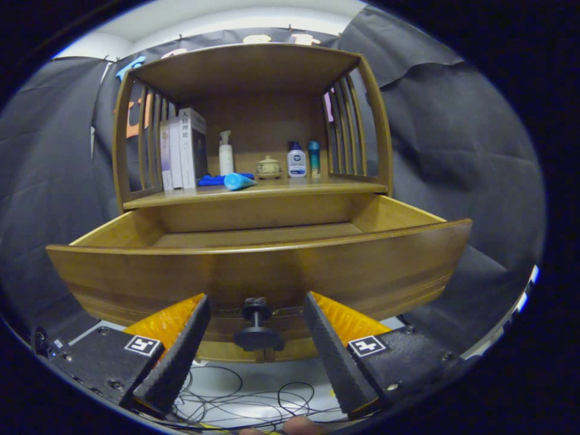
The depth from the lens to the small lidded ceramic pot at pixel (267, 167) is 22.4 inches.
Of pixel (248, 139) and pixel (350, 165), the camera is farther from pixel (248, 139).
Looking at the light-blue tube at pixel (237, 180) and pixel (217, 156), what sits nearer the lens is the light-blue tube at pixel (237, 180).
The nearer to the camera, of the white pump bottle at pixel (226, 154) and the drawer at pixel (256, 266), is the drawer.
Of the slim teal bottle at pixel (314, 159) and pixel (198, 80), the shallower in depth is pixel (198, 80).
